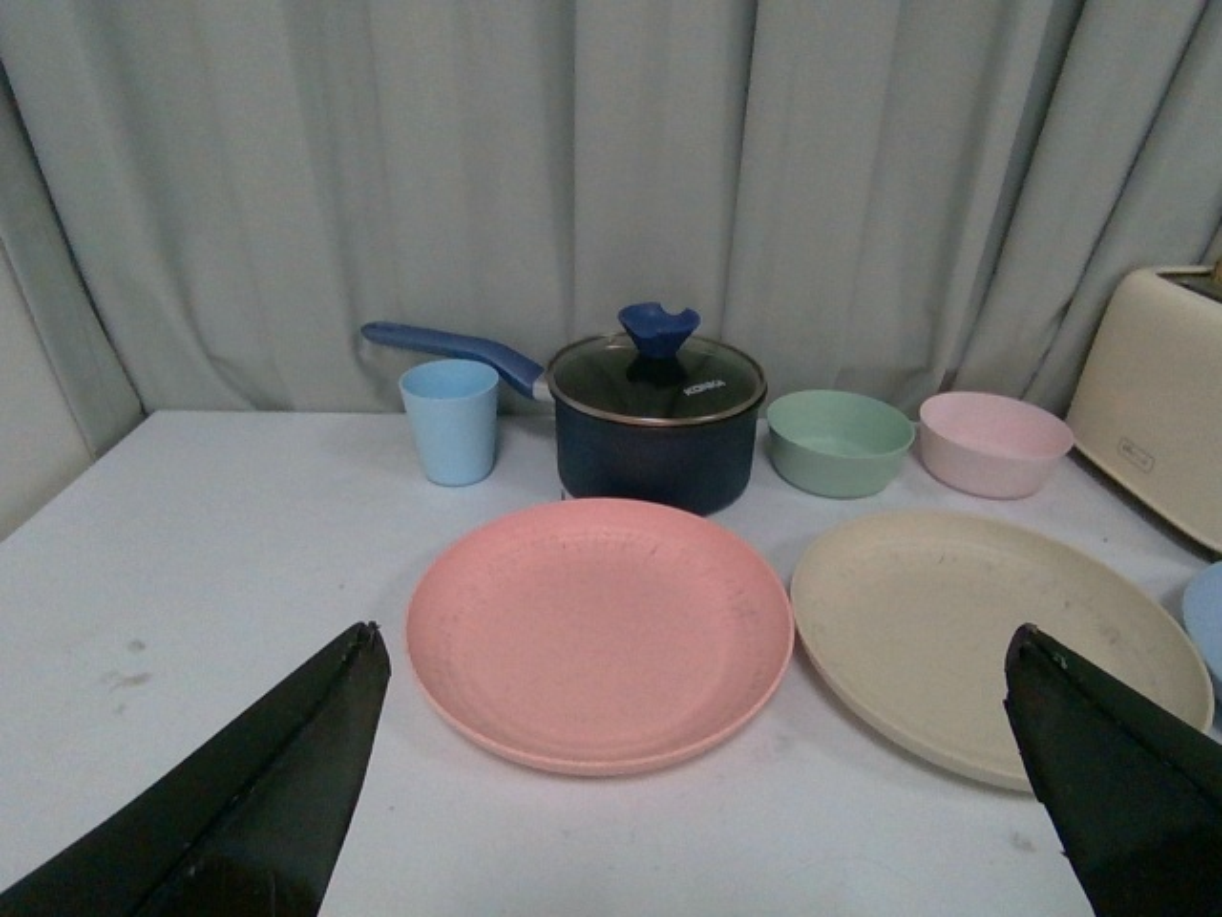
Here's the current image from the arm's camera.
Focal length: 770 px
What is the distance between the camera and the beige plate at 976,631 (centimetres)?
47.0 cm
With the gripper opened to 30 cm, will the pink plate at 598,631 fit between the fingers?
yes
